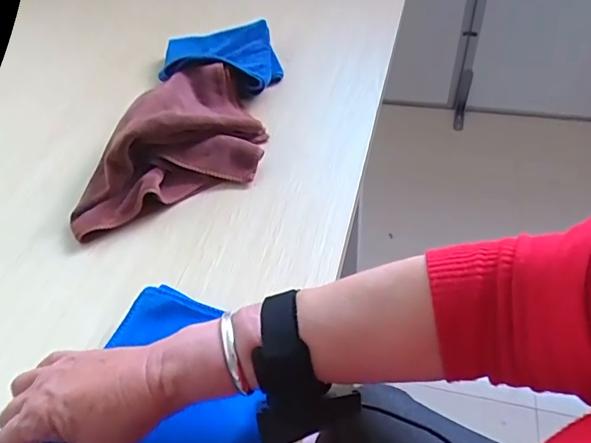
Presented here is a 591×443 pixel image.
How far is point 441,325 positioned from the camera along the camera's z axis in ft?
0.884

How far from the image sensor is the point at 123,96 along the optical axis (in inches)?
28.27

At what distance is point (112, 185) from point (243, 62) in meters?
0.286

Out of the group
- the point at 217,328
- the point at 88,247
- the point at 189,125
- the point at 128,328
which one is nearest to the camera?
the point at 217,328

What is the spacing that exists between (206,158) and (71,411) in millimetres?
326

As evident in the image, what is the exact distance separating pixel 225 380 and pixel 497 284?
0.168m

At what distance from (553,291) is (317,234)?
29.7 centimetres

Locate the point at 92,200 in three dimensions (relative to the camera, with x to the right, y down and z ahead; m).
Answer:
(-0.223, -0.023, 0.534)

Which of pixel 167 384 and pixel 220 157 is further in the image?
pixel 220 157

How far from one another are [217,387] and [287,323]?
0.060 metres

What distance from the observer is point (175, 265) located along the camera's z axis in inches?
18.95

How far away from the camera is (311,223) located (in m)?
0.527

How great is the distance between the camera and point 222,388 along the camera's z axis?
299 millimetres

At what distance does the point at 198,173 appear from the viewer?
55.8 centimetres

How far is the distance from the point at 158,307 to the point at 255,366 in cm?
16.0

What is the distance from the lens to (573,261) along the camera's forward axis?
23.4cm

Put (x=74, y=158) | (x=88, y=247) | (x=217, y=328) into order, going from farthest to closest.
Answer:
1. (x=74, y=158)
2. (x=88, y=247)
3. (x=217, y=328)

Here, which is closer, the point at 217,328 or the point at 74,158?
the point at 217,328

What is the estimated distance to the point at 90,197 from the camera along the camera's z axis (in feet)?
1.766

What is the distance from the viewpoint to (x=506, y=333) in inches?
10.10

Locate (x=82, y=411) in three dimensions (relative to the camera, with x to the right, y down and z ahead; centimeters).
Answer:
(-13.0, 11.6, 29.6)

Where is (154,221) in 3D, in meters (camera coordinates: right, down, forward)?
(-0.152, 0.000, 0.524)

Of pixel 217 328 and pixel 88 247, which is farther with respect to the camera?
pixel 88 247
